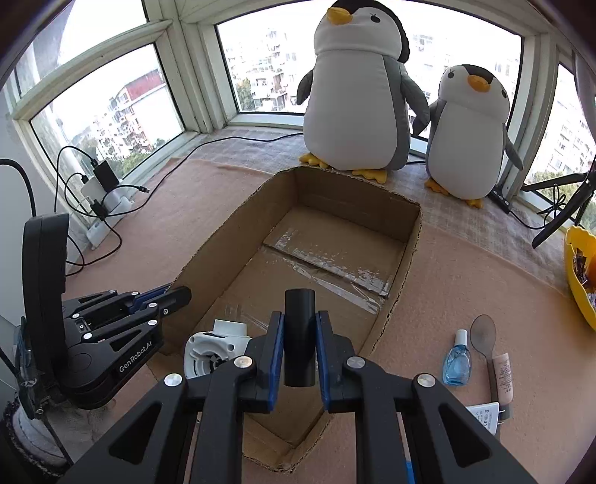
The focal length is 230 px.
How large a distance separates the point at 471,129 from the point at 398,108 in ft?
0.348

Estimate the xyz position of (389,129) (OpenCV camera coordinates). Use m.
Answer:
(0.126, -0.180, 0.266)

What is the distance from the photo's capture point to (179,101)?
441 millimetres

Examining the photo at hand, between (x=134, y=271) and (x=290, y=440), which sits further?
(x=134, y=271)

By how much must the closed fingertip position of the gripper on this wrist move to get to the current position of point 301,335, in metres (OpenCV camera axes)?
(0.000, 0.002, -0.018)

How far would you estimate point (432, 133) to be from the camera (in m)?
0.258

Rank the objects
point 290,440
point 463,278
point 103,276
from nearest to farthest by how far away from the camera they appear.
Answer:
1. point 290,440
2. point 463,278
3. point 103,276

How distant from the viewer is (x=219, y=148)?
18.09 inches

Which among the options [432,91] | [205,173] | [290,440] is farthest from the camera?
[205,173]

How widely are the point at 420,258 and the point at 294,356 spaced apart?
20.0 centimetres

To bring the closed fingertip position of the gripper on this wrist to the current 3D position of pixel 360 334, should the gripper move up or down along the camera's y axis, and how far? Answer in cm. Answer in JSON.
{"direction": "down", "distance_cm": 3.3}

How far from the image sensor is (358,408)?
0.062m

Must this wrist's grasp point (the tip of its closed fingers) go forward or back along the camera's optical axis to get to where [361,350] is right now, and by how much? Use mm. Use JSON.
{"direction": "forward", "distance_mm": 60}

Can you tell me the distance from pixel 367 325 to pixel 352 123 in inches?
10.38

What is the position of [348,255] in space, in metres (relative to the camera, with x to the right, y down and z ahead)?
(0.054, -0.004, 0.249)

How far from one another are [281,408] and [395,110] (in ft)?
1.231

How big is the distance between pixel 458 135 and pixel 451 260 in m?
0.170

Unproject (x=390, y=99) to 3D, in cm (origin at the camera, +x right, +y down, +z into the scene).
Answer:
(12.2, -21.4, 23.5)

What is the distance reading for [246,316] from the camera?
0.734 feet

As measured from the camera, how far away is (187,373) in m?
0.147

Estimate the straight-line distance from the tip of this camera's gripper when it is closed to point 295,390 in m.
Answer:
0.092

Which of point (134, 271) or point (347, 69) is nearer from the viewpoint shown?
point (347, 69)

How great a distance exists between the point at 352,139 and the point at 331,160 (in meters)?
0.054

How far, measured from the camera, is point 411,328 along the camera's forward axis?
199 mm

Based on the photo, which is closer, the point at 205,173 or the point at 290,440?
the point at 290,440

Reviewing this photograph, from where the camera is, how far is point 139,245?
1.035 feet

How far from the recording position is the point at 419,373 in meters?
0.173
